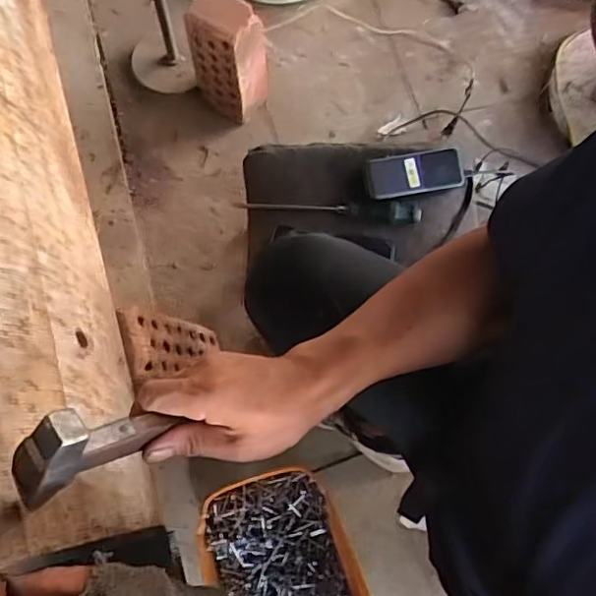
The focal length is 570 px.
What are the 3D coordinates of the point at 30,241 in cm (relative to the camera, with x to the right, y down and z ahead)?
(-21.9, -4.6, 46.8)

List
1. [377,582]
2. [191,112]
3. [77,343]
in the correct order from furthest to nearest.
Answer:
[191,112]
[377,582]
[77,343]

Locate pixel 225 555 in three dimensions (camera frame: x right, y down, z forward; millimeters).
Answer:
(-63, 224, 497)

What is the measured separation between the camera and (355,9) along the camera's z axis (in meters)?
1.221

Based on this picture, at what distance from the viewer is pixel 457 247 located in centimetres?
47.1

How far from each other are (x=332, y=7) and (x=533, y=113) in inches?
18.77

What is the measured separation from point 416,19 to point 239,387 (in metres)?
1.085

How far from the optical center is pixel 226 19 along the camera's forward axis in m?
0.931

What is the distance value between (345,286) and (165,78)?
798mm

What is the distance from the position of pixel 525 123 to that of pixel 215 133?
2.016ft

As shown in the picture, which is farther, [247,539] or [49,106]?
[49,106]

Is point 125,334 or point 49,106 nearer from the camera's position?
point 49,106

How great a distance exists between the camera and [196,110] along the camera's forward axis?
3.745 feet

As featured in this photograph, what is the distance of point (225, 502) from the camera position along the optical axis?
51.4 cm

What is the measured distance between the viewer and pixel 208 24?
3.036 feet

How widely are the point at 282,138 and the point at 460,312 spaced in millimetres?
788

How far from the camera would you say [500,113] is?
3.747 feet

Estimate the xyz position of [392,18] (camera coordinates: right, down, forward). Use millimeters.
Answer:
(201, -593, 1211)

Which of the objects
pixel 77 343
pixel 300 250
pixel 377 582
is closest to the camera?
pixel 77 343

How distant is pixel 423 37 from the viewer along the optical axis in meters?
1.199

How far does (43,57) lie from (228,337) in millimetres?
526

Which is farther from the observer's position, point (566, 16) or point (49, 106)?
point (566, 16)

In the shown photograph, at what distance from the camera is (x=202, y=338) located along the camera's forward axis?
2.962 ft
